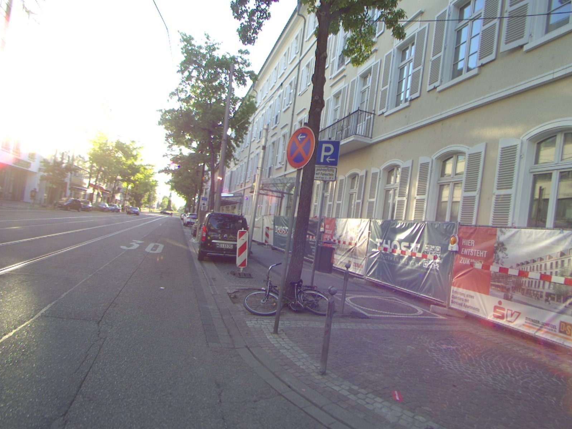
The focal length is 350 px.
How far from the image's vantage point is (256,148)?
34.8 meters

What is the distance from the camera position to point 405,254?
931 centimetres

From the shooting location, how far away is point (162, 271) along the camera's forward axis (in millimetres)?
9529

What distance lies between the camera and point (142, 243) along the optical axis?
16.3 m

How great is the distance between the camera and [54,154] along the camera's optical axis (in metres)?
48.0

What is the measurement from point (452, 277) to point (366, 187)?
5.85m

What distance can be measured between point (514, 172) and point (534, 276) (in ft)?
7.52

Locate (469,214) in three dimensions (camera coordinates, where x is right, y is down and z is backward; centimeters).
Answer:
(433, 0, -822)

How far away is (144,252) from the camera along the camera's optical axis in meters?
13.2

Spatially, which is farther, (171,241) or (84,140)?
(84,140)

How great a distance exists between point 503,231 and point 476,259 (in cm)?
77

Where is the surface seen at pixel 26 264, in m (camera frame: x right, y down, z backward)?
(-5.79, 1.09, -8.00)

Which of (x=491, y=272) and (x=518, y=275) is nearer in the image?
(x=518, y=275)

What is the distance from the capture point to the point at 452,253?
7687 mm

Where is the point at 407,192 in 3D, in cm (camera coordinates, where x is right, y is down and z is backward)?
(367, -65, -1061)

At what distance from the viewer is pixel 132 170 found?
7156cm

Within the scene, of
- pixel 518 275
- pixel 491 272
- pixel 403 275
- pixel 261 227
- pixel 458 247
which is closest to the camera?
pixel 518 275

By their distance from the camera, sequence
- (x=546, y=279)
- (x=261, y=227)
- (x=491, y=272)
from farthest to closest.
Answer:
(x=261, y=227) → (x=491, y=272) → (x=546, y=279)

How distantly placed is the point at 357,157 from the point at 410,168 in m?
3.65

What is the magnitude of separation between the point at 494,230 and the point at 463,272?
1.07m

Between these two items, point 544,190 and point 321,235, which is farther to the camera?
point 321,235

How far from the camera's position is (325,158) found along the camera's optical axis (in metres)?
8.34

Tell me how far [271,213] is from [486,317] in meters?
19.9
